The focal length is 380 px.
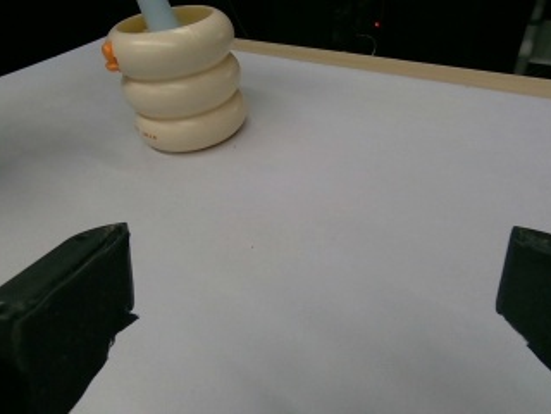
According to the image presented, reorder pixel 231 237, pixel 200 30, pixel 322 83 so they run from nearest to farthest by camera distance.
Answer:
pixel 231 237 → pixel 200 30 → pixel 322 83

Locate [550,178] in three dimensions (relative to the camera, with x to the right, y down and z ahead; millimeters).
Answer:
(186, -19, 251)

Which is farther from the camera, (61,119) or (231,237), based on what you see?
(61,119)

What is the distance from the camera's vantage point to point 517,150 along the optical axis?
0.278 m

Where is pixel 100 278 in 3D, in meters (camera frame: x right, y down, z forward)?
(-0.034, 0.014, 0.073)

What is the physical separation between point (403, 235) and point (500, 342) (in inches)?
3.04

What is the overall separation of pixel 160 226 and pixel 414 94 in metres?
0.271

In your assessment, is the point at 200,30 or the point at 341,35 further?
the point at 341,35

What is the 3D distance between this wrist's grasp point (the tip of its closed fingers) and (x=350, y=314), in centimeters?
9.7

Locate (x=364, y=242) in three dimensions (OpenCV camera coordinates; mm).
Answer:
(54, 21, 227)

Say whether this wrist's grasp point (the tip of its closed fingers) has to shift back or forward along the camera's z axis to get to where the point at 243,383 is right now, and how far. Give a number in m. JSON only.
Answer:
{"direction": "forward", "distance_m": 0.059}

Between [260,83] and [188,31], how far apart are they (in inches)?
6.48

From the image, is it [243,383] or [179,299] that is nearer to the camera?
[243,383]

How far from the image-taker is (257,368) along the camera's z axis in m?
0.176

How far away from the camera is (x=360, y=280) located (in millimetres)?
207

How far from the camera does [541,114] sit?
0.312 m

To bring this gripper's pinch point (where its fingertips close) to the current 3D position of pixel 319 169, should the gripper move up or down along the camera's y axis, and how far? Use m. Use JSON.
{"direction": "up", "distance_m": 0.035}

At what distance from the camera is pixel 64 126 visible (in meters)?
0.402

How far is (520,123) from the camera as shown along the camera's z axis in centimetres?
30.7

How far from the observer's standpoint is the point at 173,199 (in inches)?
11.11

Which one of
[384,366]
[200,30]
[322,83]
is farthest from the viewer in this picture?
[322,83]

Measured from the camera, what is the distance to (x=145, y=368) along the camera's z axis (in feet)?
0.599

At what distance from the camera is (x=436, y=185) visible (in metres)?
0.260

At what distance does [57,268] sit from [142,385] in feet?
0.438

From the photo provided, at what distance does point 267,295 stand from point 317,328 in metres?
0.034

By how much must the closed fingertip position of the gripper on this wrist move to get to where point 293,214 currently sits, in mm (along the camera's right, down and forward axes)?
(3, -1, 141)

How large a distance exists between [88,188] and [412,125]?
27.8cm
